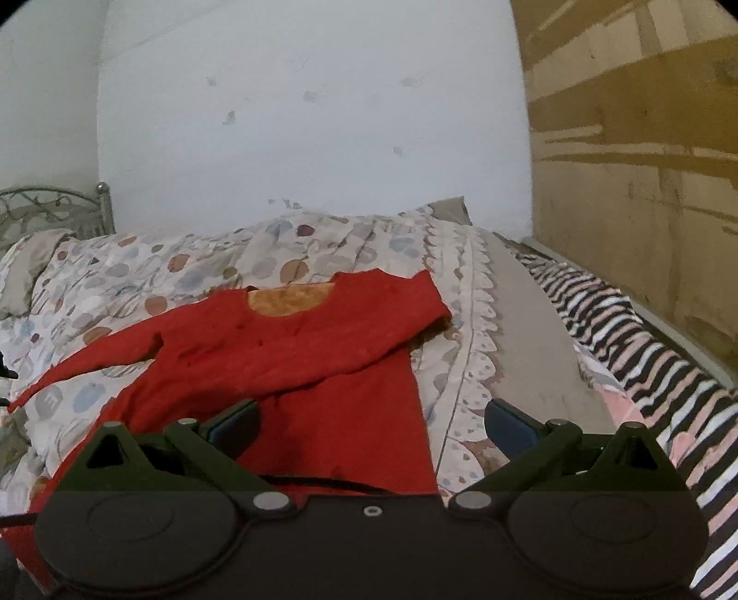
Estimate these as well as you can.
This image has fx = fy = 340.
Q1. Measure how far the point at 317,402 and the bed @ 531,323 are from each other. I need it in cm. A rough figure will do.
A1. The segment joining the point at 317,402 and the bed @ 531,323 has a length of 33 cm.

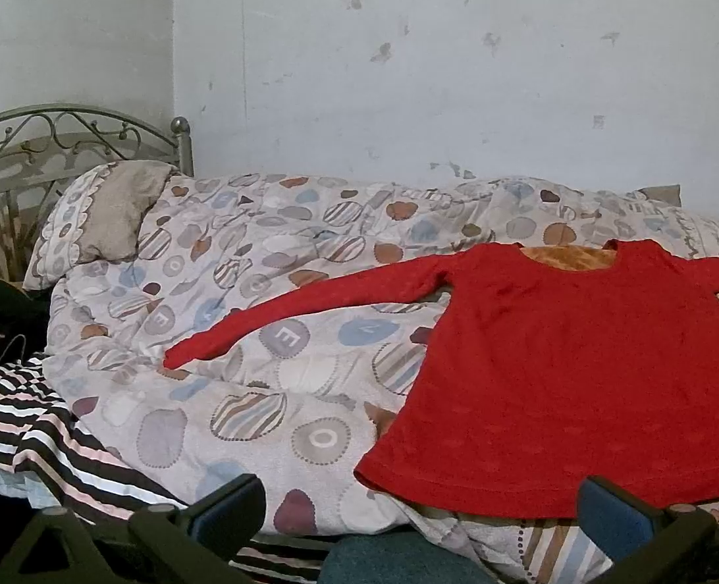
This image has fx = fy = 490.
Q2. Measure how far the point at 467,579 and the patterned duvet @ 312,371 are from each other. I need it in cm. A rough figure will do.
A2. The segment joining the point at 467,579 and the patterned duvet @ 312,371 has a length of 29 cm.

